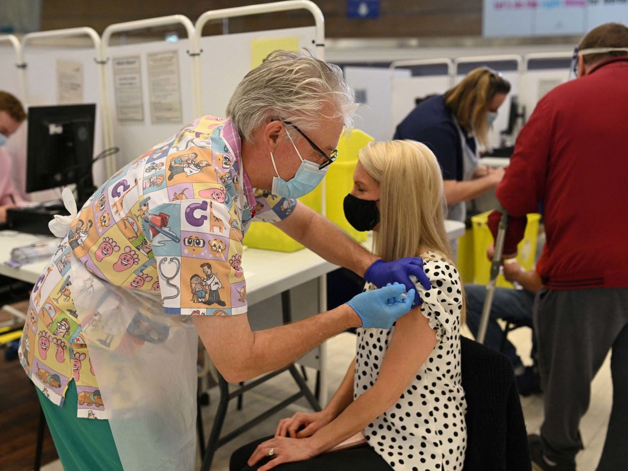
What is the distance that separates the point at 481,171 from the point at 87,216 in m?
2.38

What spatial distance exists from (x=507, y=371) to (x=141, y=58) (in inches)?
87.9

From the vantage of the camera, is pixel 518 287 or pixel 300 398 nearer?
pixel 300 398

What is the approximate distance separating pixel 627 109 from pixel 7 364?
3059mm

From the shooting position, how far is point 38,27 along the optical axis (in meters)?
6.06

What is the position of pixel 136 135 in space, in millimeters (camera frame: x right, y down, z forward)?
(-867, -488, 2924)

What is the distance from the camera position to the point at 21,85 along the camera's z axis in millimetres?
3337

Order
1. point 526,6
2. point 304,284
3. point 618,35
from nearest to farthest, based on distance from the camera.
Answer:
point 618,35 → point 304,284 → point 526,6

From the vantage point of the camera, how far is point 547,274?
1907 millimetres

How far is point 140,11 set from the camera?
6904 millimetres

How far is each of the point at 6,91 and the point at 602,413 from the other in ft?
11.2

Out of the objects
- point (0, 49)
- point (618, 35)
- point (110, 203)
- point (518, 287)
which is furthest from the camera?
point (0, 49)

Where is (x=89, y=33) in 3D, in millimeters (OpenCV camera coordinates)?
(-1066, -959, 2834)

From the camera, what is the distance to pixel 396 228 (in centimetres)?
142

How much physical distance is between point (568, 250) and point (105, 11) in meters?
6.39

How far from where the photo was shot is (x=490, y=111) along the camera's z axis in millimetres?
2959

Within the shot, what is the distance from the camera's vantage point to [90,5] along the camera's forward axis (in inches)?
262

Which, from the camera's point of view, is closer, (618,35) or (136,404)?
(136,404)

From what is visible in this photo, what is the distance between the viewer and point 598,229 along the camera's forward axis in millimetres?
1752

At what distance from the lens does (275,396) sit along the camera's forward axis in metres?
2.77

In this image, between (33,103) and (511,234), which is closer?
(511,234)

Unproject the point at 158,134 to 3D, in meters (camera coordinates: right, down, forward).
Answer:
(-0.73, -0.48, 2.82)

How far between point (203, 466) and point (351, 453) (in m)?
0.81
